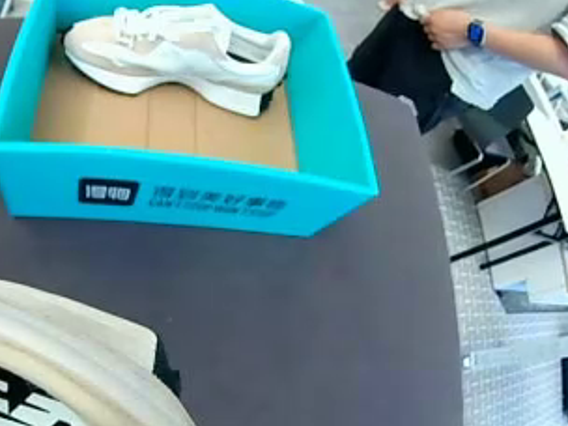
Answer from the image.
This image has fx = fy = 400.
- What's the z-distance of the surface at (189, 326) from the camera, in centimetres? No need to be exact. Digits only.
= 40
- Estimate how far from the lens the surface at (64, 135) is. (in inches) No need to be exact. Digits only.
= 16
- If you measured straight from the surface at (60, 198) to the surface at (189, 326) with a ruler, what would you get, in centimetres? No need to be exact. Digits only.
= 19
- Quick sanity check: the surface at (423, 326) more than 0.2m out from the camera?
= yes
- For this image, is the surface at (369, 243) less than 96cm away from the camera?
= yes
